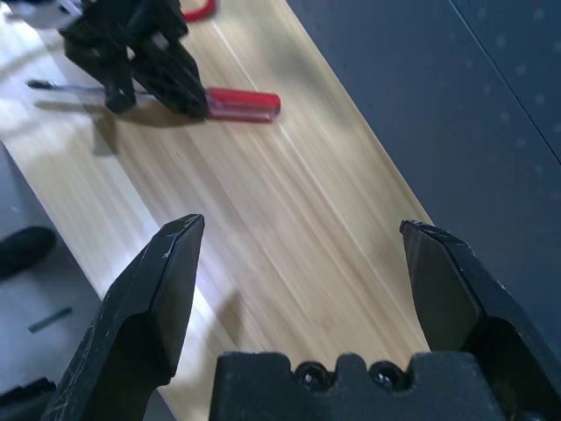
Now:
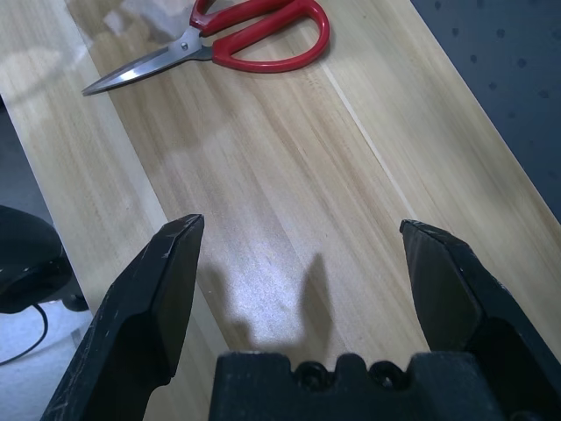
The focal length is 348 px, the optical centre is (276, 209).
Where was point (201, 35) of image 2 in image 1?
out of view
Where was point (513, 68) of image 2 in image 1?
[341, 38]
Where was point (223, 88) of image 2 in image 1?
hidden
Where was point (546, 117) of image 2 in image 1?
[362, 71]
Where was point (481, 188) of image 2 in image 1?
[328, 117]
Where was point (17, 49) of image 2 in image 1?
out of view
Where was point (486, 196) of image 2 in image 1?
[331, 123]
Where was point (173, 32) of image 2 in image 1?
out of view
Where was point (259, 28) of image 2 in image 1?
out of view
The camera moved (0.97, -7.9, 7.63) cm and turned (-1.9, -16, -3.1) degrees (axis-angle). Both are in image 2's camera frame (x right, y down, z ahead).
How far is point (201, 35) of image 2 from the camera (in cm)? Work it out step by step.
In image 1: out of view, so can't triangulate
Estimated depth ≈ 22.9 cm
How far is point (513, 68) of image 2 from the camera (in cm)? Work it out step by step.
In image 1: (341, 38)
Lens distortion: small
With the camera's turn undone = (341, 38) rotated by (1.9, 16, 3.1) degrees = (464, 12)
Parallax in y = 12 - 68 = -56 px
Pixels from centre = 12 - 209 = -197 px
Depth = (focal length × move down - pixels from centre × move ahead) / parallax = (348 × (-7.9) - (-197) × 7.63) / (-56) = (-2749.2 - (-1503.11)) / (-56) = -1246.09 / (-56) = 22.3 cm
